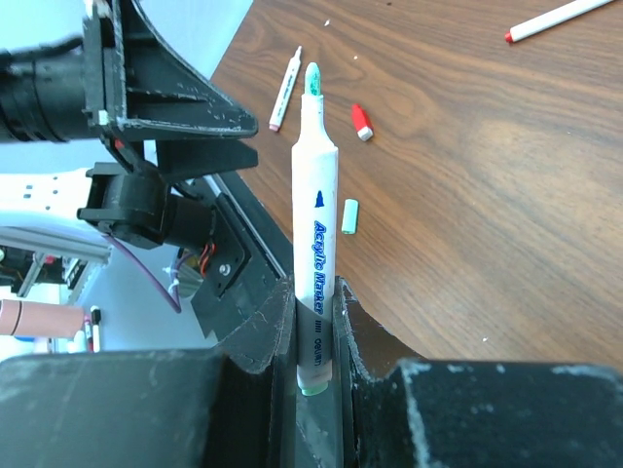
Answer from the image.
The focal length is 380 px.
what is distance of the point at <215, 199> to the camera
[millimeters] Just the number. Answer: 518
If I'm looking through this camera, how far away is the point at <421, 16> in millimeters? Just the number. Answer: 360
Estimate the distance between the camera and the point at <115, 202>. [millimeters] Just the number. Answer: 392
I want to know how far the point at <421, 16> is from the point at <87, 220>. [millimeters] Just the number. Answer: 390
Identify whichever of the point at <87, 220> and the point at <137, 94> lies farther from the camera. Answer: point at <87, 220>
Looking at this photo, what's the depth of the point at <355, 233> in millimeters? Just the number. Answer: 351
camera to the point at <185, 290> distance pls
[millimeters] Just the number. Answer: 516
